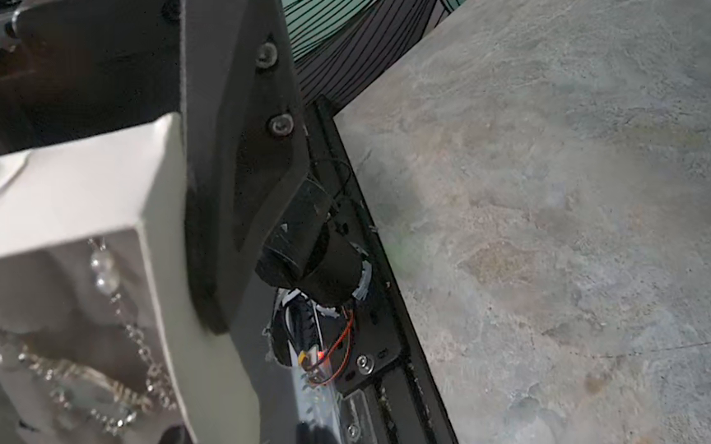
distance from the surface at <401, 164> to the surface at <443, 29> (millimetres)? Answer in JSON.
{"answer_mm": 189}
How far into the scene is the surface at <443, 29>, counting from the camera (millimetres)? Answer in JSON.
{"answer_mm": 694}
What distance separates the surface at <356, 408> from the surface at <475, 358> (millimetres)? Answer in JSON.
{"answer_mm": 104}
